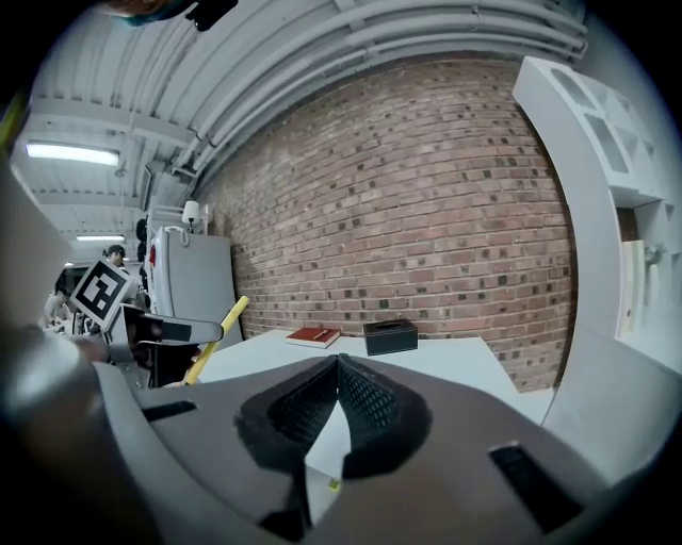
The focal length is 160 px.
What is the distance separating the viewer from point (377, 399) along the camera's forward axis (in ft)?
0.21

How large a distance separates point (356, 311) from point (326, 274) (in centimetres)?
24.8

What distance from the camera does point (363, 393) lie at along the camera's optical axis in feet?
0.24

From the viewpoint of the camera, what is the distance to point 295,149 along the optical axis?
90.4 centimetres

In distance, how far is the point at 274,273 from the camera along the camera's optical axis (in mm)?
1015

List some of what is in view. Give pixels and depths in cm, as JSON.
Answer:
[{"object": "knife", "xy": [231, 317], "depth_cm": 20.0}]

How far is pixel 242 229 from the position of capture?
1.16 metres

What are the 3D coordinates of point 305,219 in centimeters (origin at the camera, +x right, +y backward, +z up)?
(-20.7, -89.0, 31.0)

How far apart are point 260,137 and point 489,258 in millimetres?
1808

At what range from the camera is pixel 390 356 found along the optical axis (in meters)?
0.55

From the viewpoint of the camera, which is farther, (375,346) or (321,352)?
(321,352)

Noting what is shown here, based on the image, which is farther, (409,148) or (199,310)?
(199,310)

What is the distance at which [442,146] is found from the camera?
0.56 metres

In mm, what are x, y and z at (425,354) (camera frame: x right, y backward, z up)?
(306, -508, -296)

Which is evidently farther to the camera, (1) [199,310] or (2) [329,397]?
(1) [199,310]

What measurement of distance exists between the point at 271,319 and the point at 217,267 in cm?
56.6

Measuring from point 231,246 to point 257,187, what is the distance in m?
0.55

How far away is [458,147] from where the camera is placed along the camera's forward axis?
0.53m
